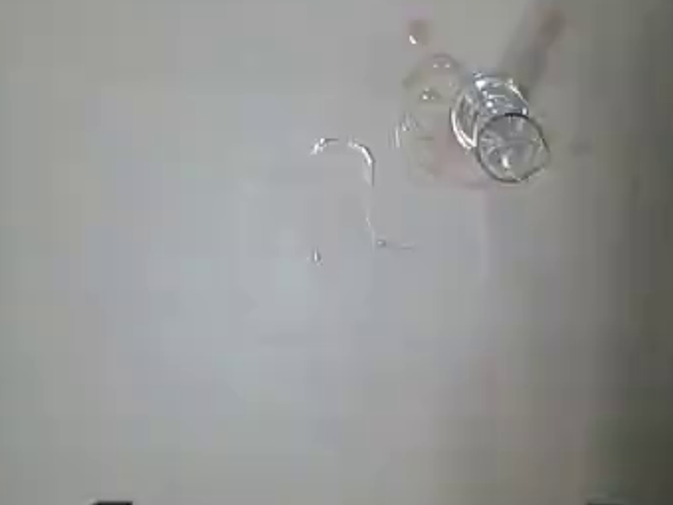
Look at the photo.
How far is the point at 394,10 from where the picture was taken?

549 mm

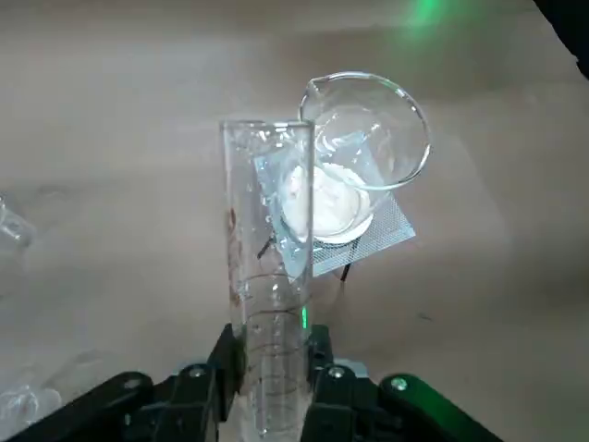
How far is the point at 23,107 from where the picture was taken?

470 mm

